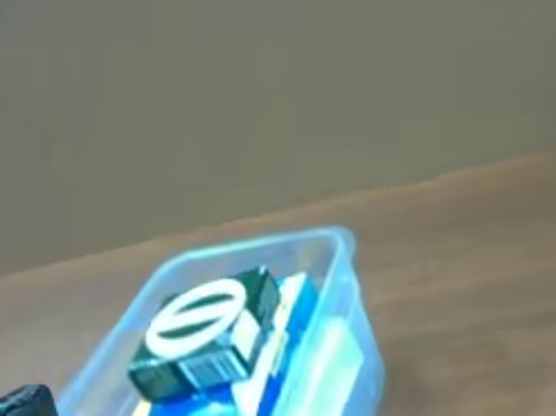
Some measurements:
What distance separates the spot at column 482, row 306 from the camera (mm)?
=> 474
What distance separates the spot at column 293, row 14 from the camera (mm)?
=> 606
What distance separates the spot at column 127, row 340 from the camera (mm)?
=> 432
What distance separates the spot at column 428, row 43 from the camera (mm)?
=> 591
